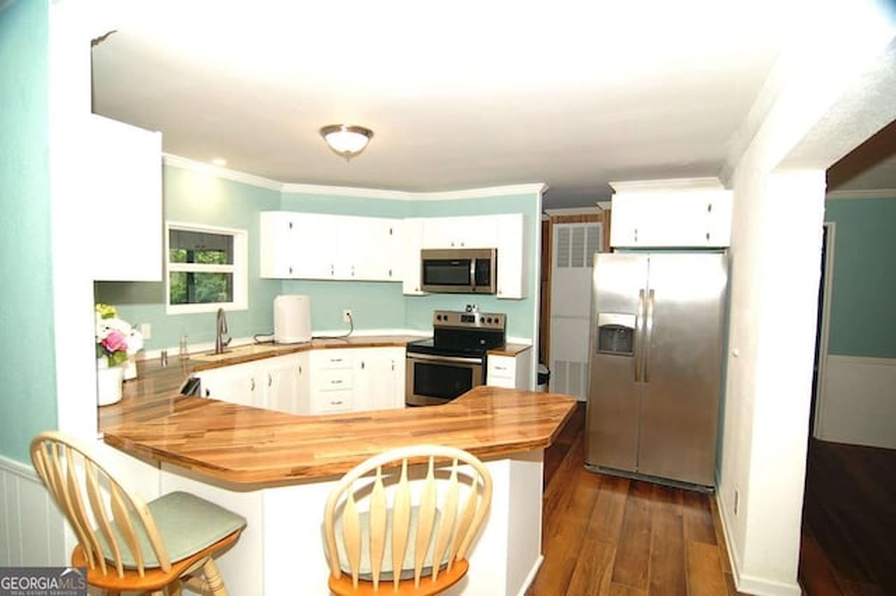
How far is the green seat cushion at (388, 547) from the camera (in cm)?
139.4
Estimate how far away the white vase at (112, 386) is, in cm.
215.0
